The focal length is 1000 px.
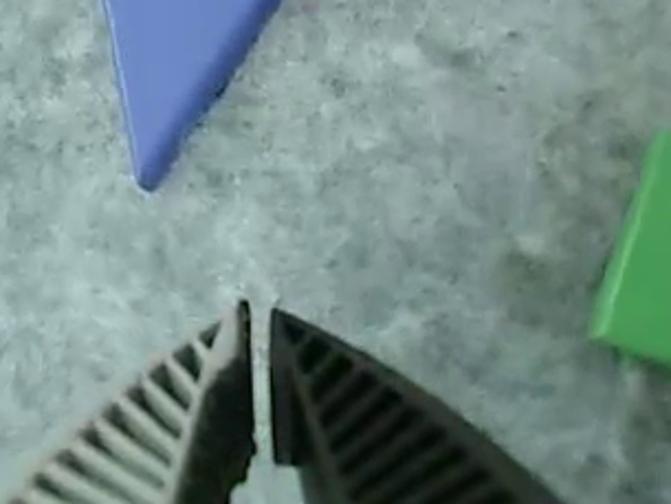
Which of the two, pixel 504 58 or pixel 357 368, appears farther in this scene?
pixel 504 58

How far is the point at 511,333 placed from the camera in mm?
166

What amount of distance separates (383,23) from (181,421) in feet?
0.31

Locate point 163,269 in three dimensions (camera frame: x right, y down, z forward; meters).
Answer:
(-0.030, 0.003, 0.174)

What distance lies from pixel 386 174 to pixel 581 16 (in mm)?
45

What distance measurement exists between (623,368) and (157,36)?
0.322 feet

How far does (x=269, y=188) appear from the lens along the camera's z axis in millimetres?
173

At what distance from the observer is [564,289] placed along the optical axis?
0.544 ft

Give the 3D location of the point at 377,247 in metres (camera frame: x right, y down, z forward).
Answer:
(0.007, -0.001, 0.169)

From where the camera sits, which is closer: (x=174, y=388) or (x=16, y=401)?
(x=174, y=388)

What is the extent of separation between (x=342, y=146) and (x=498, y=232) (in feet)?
0.10

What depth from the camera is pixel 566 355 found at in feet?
0.54

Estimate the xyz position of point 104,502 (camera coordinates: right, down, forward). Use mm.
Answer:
(-21, 23, 93)

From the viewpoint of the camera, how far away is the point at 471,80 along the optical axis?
174 mm

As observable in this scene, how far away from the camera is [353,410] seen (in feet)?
0.37

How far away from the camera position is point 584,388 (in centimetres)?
16.3

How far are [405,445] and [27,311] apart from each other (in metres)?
0.10

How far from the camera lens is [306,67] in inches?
6.93

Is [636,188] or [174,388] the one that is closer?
[174,388]

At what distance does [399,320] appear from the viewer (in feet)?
0.55
